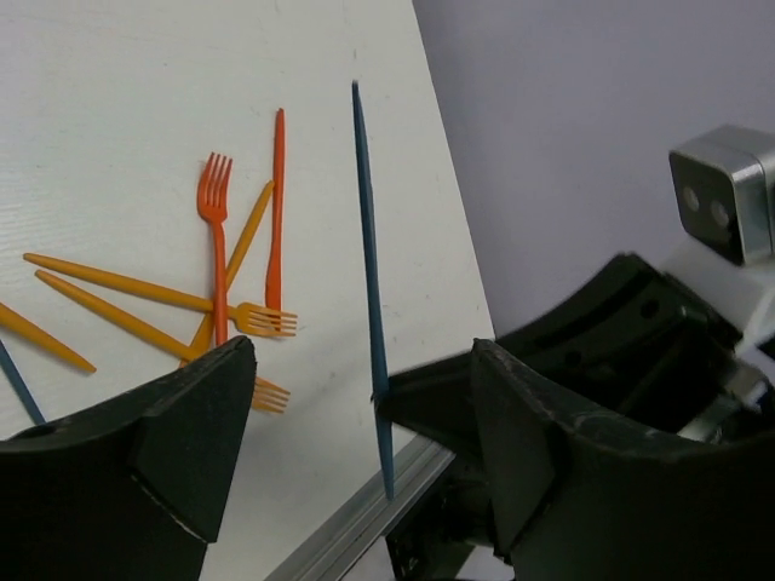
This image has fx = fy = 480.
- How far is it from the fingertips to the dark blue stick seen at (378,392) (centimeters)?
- 5.8 cm
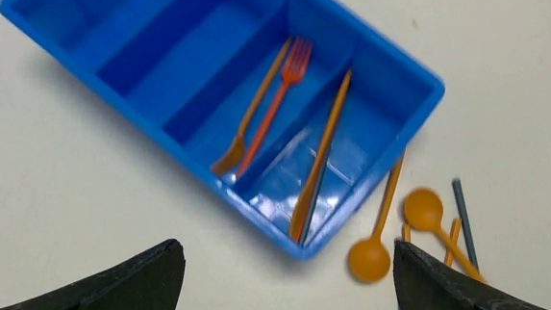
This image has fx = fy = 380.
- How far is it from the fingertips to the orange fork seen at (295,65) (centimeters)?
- 30.1 cm
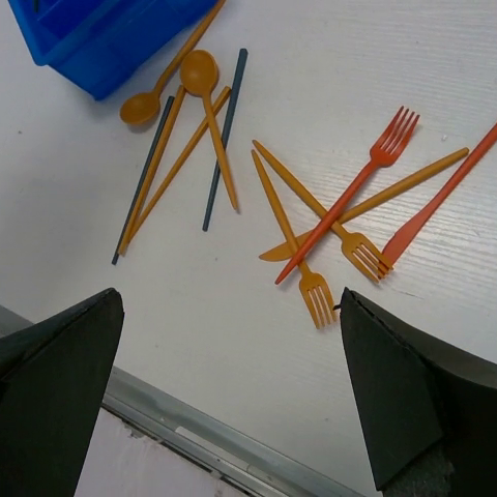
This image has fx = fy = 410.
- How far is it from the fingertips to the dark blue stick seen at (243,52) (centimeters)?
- 33.6 cm
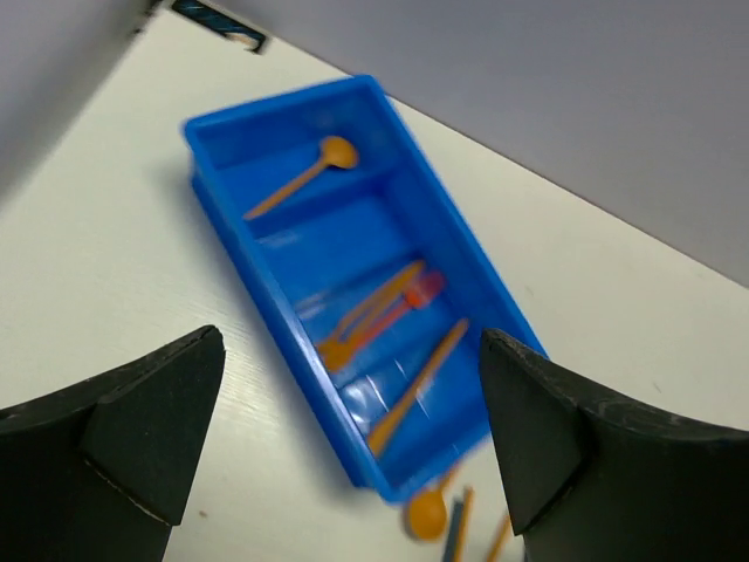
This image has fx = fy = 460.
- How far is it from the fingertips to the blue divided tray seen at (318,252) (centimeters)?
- 32.0 cm
